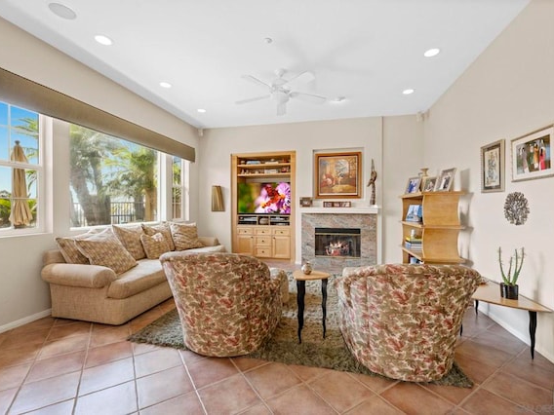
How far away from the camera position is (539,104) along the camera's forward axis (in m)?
2.14

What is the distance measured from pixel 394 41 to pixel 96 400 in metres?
4.03

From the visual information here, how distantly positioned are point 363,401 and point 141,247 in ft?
11.3

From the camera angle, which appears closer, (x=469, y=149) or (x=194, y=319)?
(x=194, y=319)

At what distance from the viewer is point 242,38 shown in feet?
8.84

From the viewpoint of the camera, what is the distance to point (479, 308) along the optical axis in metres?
3.06

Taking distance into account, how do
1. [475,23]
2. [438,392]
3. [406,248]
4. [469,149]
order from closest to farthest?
[438,392]
[475,23]
[469,149]
[406,248]

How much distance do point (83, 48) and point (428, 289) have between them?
13.4 ft

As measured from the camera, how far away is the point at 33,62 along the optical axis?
2655mm

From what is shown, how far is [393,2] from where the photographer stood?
220 centimetres

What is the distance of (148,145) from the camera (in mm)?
4254

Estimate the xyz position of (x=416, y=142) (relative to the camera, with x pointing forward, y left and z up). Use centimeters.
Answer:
(500, -275, 127)

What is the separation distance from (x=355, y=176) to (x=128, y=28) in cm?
428

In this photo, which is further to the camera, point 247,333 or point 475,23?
point 475,23

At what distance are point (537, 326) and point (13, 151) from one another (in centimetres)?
529

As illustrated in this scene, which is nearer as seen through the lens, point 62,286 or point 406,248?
point 62,286

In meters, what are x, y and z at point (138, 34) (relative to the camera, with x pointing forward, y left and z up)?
(2.63, 1.43, 1.79)

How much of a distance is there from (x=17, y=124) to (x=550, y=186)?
16.7ft

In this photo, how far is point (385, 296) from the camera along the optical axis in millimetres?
1640

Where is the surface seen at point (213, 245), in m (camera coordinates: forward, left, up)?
(4.86, 1.22, -0.72)

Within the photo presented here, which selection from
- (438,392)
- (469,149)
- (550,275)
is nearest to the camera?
(438,392)

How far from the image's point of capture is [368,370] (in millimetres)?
1885

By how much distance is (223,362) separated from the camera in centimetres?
200
